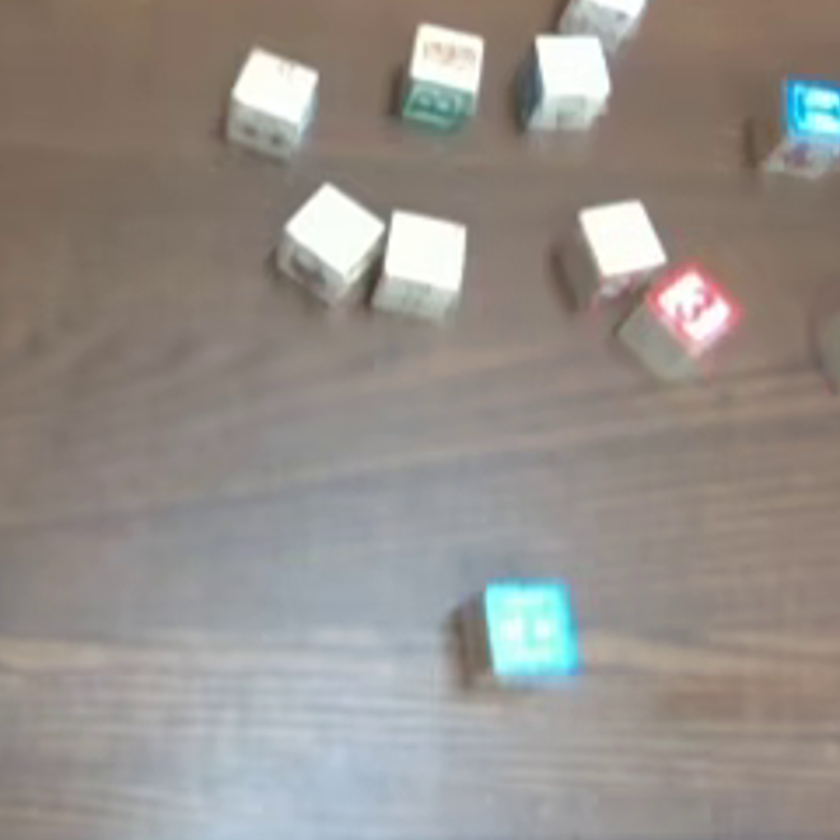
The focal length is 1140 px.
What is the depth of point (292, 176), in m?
0.51
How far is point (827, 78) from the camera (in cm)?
56.5
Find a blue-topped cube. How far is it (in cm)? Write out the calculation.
Pixel: (523, 635)
Edge pixels: (477, 631), (575, 631)
Size in pixels = 575 - 477 = 98 px
Physical size ~ 3.5 cm
Depth = focal length * physical size / size in pixels = 1140 * 3.5 / 98 = 40.7 cm
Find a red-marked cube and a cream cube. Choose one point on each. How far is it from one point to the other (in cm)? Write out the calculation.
Red-marked cube: pixel (677, 327), depth ~ 45.9 cm
Cream cube: pixel (327, 246), depth ~ 45.5 cm
Offset across the image ~ 14.5 cm
Depth offset = 45.9 - 45.5 = 0.4 cm
Straight-line distance = sqrt(offset across the image**2 + depth offset**2) = sqrt(14.5**2 + 0.4**2) = 14.5 cm
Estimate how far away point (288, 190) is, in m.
0.50
